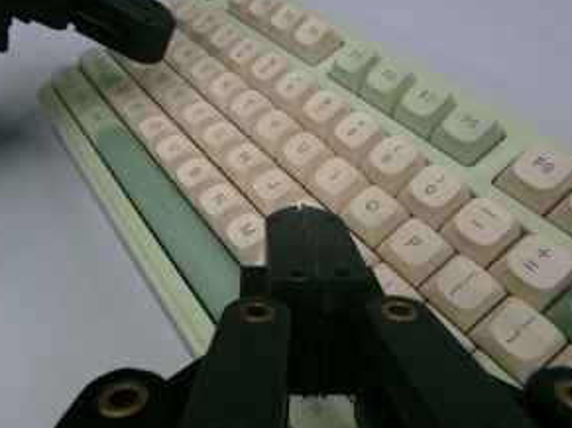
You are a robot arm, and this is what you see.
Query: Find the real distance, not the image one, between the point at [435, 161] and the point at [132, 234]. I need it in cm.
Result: 11.7cm
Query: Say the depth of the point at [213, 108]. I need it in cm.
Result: 18.9cm
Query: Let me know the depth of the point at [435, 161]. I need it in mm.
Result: 153mm
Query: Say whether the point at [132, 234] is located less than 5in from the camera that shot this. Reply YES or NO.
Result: NO
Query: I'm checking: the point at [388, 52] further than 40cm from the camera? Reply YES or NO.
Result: NO
